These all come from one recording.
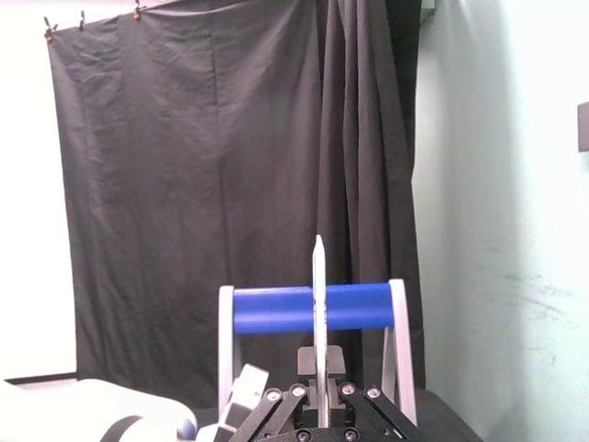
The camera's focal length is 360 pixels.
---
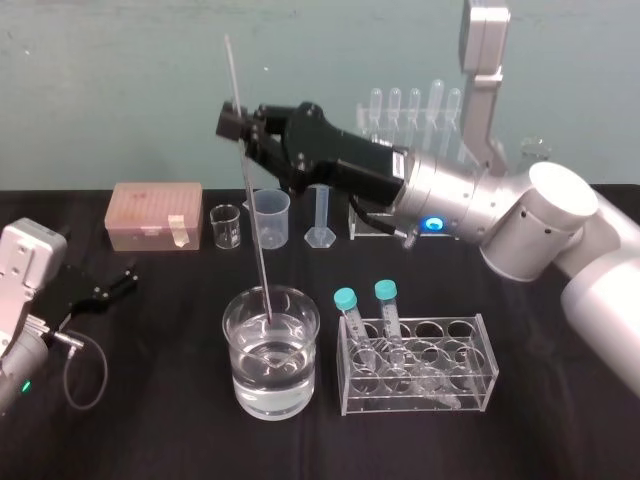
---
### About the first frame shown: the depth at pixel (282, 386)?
Pixel (282, 386) lies at roughly 1.22 meters from the camera.

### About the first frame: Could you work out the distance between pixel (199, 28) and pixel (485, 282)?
Straight-line distance, pixel (199, 28) to pixel (485, 282): 1.28 meters.

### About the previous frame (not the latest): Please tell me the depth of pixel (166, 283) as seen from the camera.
The camera depth at pixel (166, 283) is 1.37 meters.

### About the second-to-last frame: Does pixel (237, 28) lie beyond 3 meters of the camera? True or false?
false

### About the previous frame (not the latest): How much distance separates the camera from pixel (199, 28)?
The distance from the camera to pixel (199, 28) is 1.30 meters.

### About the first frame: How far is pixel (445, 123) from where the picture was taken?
From the look of it, pixel (445, 123) is 1.16 meters from the camera.

